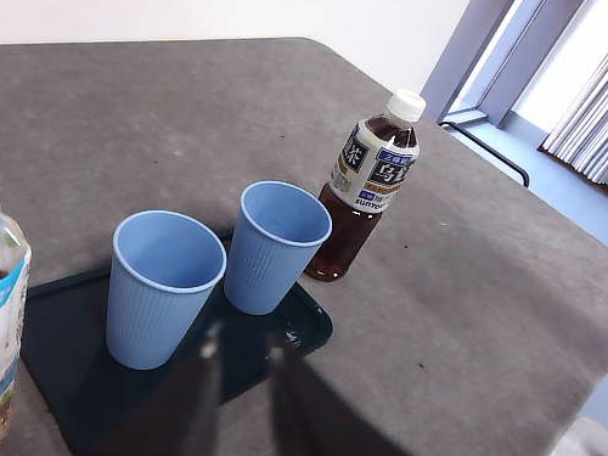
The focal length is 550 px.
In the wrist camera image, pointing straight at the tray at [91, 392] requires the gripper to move down.
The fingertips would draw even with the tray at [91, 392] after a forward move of 9.3 inches.
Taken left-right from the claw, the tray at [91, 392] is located 4.5 inches to the left.
